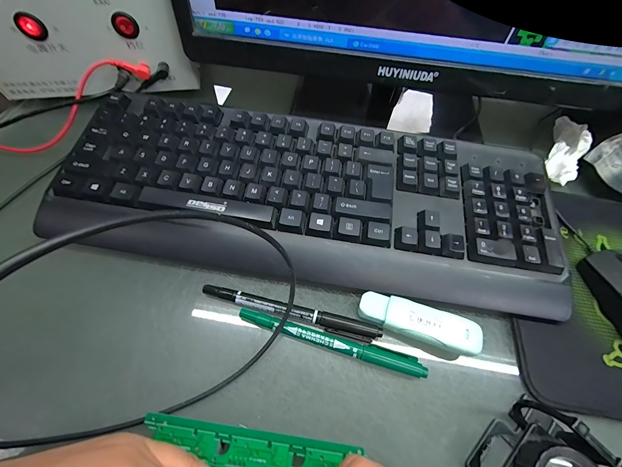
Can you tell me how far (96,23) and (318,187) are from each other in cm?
26.1

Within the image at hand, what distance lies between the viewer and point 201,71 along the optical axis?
36.0 centimetres

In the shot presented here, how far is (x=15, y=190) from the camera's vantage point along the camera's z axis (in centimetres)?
25.0

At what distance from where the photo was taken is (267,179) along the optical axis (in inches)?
9.48

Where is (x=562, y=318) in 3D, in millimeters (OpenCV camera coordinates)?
(200, 67, 222)

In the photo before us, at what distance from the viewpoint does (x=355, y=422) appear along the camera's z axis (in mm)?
186

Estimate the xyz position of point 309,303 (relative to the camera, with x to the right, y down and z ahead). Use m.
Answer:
(-0.001, 0.057, 0.227)

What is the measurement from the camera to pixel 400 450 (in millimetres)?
180

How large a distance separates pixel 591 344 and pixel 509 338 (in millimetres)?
64

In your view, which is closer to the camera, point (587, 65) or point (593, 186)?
point (587, 65)

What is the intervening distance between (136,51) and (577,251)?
479 mm

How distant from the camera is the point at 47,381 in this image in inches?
7.72

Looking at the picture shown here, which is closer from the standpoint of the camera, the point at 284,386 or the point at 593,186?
the point at 284,386

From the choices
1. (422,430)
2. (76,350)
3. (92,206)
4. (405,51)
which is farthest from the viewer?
(405,51)

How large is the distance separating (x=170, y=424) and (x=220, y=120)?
0.804ft

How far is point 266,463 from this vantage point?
156 millimetres

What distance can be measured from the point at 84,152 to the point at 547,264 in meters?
0.400

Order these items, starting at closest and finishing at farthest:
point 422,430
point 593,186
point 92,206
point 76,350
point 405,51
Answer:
point 422,430 → point 76,350 → point 92,206 → point 405,51 → point 593,186

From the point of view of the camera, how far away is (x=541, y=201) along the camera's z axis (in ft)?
0.835

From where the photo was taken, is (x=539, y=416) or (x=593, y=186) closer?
(x=539, y=416)

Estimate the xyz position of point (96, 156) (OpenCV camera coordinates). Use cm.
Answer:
(-18.7, -6.7, 24.4)

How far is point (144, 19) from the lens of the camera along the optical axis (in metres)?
0.270

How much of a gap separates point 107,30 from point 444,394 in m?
0.430
